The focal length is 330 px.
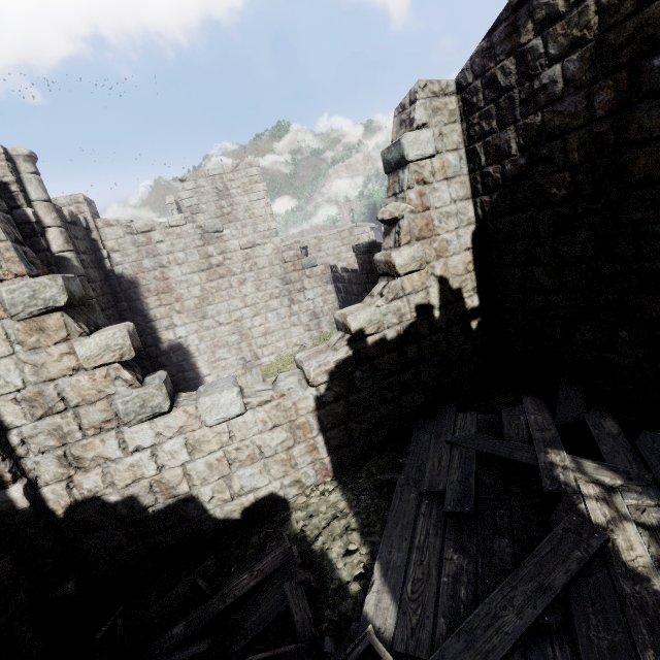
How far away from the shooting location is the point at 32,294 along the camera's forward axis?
4352 mm

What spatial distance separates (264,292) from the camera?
14531mm

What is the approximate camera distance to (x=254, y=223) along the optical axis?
18484 mm

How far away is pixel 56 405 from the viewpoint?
15.2 feet

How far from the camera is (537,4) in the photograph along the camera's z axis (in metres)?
4.60

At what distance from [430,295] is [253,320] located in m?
9.56

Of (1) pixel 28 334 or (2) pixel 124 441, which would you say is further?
(2) pixel 124 441

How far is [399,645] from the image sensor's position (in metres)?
3.25

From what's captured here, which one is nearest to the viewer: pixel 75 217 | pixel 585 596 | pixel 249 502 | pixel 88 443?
pixel 585 596

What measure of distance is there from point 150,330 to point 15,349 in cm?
926

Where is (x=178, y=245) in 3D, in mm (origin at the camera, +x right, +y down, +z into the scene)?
(-6027, -3353, 13164)

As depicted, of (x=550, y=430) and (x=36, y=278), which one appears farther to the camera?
(x=550, y=430)

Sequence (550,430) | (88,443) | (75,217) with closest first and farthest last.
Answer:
(88,443) → (550,430) → (75,217)

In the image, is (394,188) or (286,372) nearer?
(286,372)

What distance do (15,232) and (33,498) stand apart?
147 inches

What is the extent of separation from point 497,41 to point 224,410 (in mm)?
7348

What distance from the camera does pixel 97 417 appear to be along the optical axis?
4.81m

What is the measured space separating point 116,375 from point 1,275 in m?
1.86

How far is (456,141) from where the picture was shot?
635 centimetres

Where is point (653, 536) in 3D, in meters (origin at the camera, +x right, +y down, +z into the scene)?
(3.36, 2.15, 3.43)

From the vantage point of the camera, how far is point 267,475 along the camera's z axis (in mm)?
5801

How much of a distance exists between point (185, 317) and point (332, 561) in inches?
448

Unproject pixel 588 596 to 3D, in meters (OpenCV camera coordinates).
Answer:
(2.41, 2.49, 3.08)
